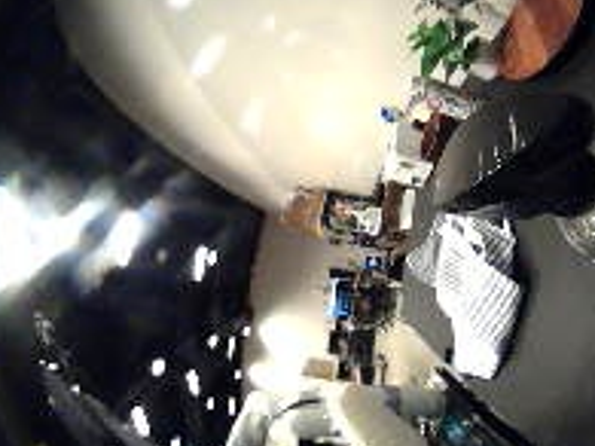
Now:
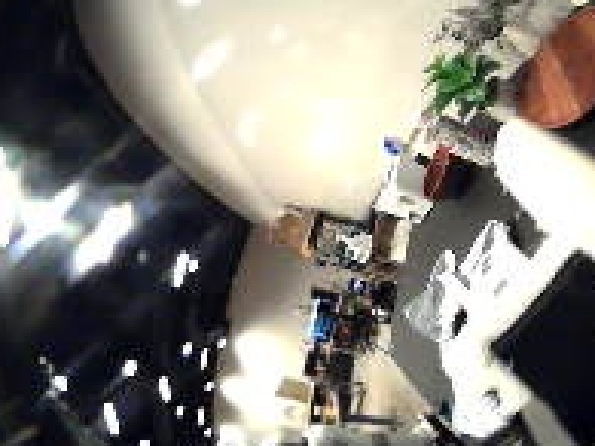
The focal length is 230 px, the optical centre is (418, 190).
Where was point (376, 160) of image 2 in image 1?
[377, 131]
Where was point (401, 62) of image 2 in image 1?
[391, 35]
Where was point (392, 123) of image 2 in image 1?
[387, 93]
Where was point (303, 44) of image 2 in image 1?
[295, 28]
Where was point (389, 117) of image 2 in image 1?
[384, 88]
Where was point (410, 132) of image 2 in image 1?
[405, 100]
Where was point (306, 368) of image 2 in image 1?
[330, 346]
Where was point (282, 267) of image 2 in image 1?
[298, 249]
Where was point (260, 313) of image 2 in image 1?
[282, 297]
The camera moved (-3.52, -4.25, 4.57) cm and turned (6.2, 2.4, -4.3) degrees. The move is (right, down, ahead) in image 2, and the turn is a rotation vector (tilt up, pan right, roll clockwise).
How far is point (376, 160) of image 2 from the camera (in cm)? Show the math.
In image 1: (377, 131)
Lens distortion: small
Corrected for the turn = (377, 131) rotated by (-6.2, -2.4, 4.3) degrees = (372, 153)
Disparity in y = 153 - 160 = -7 px, too small to triangulate
Depth ≈ 133.8 cm
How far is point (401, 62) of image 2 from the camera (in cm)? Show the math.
In image 1: (391, 35)
Lens distortion: too large to triangulate
Depth ≈ 73.6 cm
